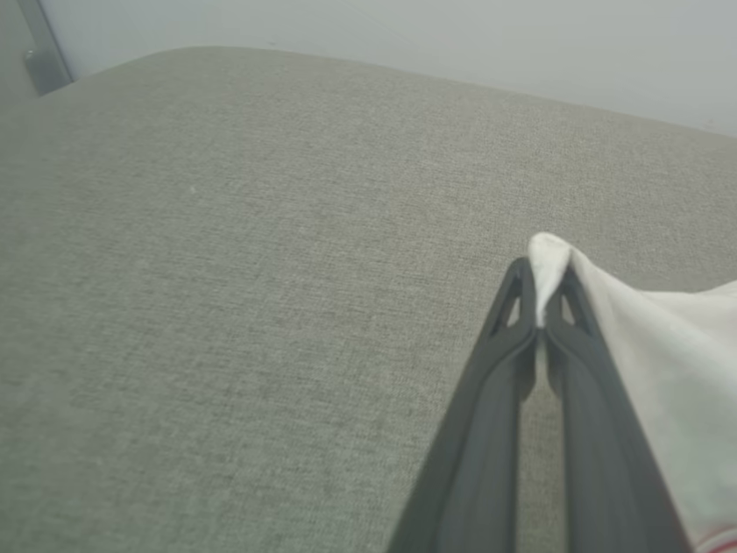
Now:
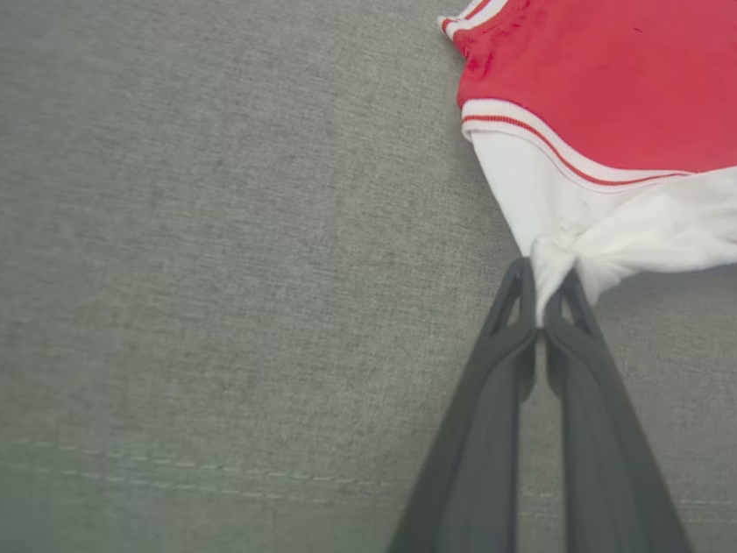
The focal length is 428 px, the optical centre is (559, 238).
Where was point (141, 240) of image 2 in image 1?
out of view
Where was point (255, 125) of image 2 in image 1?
[239, 491]
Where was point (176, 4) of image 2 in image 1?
[175, 317]
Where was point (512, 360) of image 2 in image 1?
on the gripper
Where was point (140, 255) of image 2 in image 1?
out of view
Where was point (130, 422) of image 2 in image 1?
out of view
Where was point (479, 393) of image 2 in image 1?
on the gripper
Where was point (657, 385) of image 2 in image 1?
out of view
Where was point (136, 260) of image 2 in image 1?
out of view
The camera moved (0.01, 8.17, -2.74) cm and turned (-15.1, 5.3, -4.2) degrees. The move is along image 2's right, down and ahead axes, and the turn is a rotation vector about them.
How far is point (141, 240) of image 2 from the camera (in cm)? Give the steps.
In image 1: out of view, so can't triangulate
Depth by eye ≈ 13.5 cm
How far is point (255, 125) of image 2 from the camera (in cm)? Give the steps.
In image 1: (239, 491)
Lens distortion: too large to triangulate
Depth by eye ≈ 16.3 cm
